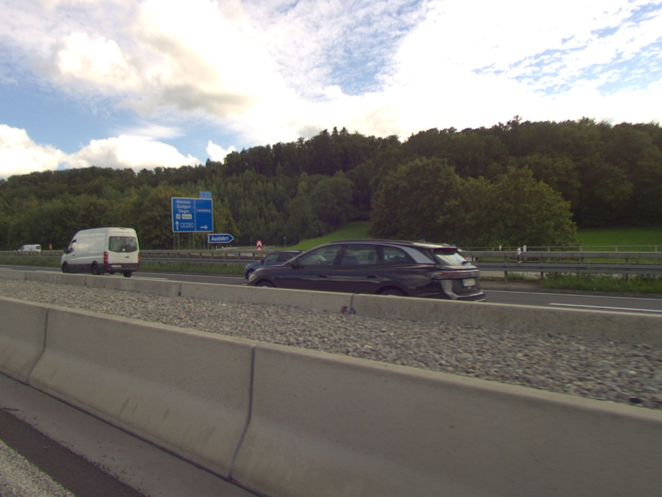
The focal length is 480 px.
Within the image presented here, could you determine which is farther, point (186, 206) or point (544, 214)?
point (186, 206)

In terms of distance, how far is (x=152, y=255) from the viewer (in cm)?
2252

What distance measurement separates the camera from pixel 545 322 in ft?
14.7

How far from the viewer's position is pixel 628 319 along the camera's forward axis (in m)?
4.06

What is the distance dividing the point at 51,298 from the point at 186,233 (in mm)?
51856

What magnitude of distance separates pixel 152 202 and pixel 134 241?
59872mm

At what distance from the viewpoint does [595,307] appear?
4.26 meters

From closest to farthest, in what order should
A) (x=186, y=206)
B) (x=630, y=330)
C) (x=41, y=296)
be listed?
1. (x=630, y=330)
2. (x=41, y=296)
3. (x=186, y=206)

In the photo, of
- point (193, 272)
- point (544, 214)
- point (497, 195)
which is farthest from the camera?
point (497, 195)

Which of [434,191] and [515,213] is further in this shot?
[434,191]

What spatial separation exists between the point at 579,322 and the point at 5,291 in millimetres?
9973

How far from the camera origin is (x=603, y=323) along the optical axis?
4.20 meters

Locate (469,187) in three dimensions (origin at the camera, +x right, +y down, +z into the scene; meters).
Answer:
(11.95, -5.13, 42.36)

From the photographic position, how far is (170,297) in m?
7.36

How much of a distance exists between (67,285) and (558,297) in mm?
9665

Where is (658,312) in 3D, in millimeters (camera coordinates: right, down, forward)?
(2596, 495, 4007)

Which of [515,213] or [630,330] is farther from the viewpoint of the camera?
[515,213]

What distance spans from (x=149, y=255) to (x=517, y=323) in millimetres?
20611

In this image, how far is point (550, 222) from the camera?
121 ft

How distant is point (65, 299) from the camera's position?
24.6 ft

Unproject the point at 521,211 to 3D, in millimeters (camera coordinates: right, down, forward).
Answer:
(14526, -2788, 37800)

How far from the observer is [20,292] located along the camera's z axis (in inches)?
349

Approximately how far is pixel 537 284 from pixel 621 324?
253 centimetres
